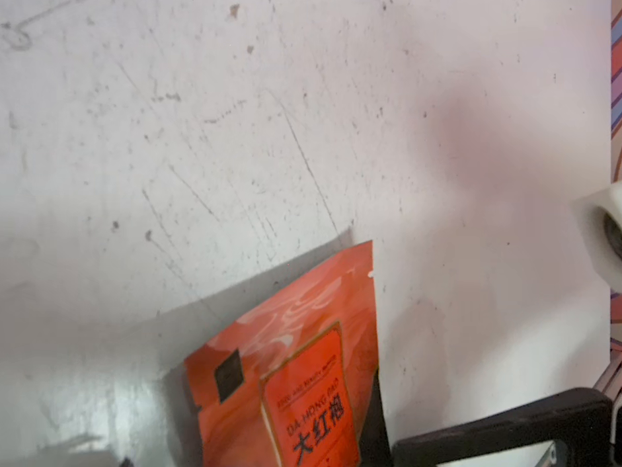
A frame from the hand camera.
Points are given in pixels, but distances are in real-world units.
**Question:** For the log: distance between the spot at pixel (346, 251) and the spot at pixel (114, 40)?
**Answer:** Approx. 0.084 meters.

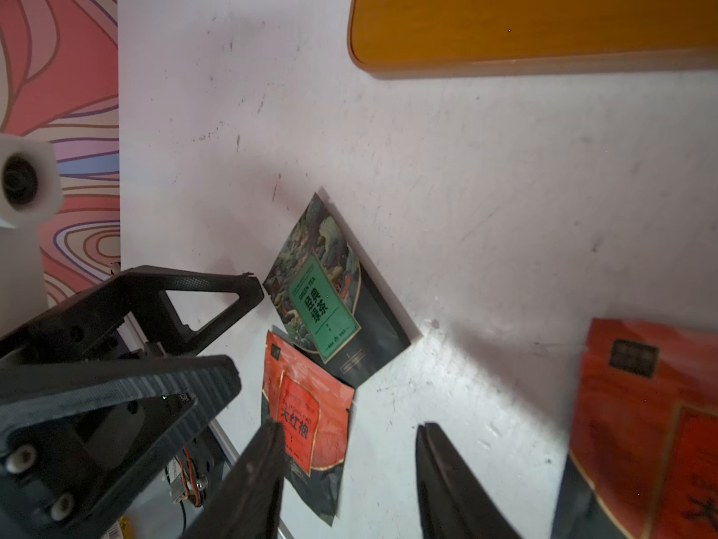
**Question:** For the log: distance between the spot at pixel (204, 84) and the spot at pixel (453, 469)?
**Answer:** Approx. 0.292 meters.

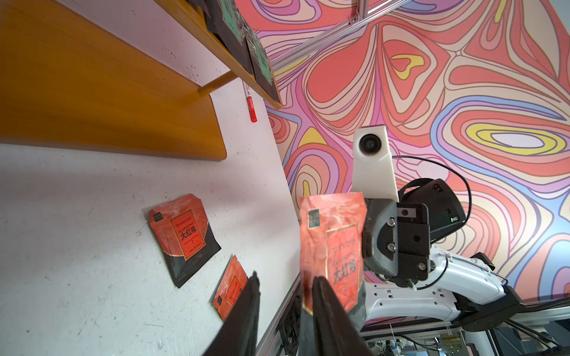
**Question:** For the log: distance between the spot at pixel (368, 144) and the spot at pixel (185, 176)?
**Answer:** Approx. 0.243 meters.

